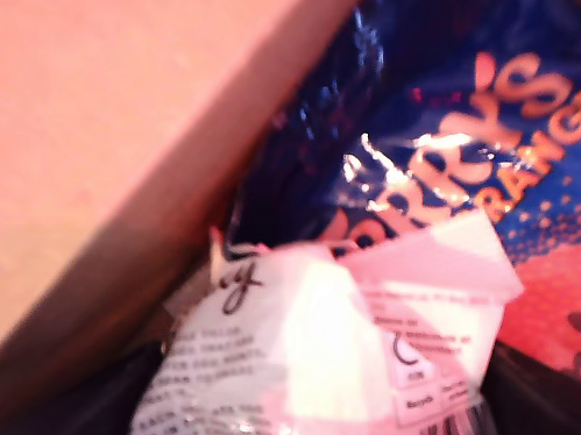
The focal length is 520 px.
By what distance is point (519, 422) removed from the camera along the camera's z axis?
0.348 ft

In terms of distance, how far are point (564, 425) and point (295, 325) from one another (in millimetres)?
51

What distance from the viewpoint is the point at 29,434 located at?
8.7 centimetres

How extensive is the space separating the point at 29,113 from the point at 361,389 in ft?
0.29

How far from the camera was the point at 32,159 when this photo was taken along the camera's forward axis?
0.11 meters

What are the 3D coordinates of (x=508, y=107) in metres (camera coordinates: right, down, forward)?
(0.051, -0.026, 0.123)

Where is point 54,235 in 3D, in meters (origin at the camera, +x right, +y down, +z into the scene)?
(-0.049, 0.004, 0.110)

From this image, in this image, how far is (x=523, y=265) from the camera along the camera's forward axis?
121 mm

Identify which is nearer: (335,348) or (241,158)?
(335,348)

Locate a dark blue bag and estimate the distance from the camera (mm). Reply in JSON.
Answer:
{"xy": [477, 107], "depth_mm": 124}

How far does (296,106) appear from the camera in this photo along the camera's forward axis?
0.12 m

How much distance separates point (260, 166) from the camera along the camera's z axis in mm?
126

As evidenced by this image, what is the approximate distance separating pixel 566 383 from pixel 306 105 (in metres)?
0.08

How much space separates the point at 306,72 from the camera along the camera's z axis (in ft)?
0.43

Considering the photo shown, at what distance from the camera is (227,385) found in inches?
3.62

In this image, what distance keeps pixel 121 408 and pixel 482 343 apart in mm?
73

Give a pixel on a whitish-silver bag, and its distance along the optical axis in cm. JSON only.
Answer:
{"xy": [314, 386], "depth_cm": 9.1}
